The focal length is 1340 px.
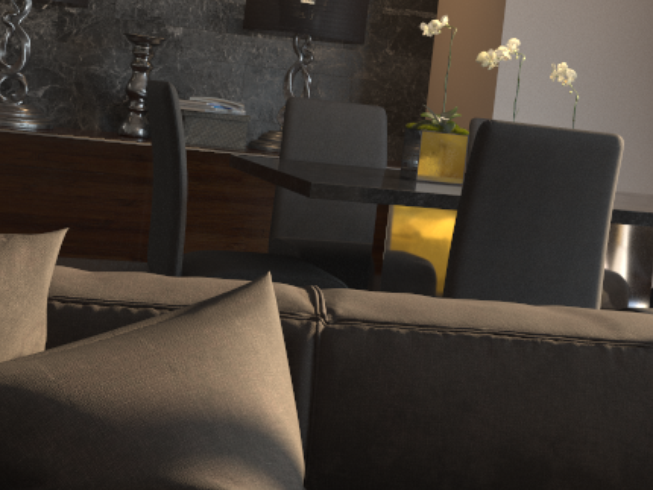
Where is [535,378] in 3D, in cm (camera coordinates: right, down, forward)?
(30, 20, 196)

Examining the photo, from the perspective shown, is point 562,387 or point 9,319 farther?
point 562,387

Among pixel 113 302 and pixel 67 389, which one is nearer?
pixel 67 389

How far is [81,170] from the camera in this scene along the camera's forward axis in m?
6.08

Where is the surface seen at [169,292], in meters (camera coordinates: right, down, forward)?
(-0.22, 0.06, 1.99)

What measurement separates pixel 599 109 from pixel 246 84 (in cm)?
180

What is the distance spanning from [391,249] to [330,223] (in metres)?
0.93

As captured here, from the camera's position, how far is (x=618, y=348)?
1993mm

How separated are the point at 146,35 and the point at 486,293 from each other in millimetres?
4057

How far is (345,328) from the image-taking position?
196 cm

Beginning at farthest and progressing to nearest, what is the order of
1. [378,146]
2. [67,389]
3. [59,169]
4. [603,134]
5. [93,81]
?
[93,81], [59,169], [378,146], [603,134], [67,389]

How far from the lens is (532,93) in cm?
631

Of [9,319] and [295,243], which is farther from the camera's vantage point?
[295,243]

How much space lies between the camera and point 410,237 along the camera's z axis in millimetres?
3914

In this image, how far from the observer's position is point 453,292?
3069mm

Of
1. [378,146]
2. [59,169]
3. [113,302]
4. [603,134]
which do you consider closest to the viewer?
[113,302]

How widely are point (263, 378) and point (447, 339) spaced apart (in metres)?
0.32

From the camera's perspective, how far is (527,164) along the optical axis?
302 centimetres

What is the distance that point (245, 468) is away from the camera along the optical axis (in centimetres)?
164

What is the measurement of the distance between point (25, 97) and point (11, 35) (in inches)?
11.3

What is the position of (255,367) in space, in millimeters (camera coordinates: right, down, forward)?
(-87, 156, 1779)

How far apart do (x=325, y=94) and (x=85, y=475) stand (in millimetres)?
5545

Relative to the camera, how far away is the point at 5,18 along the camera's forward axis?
20.5 ft
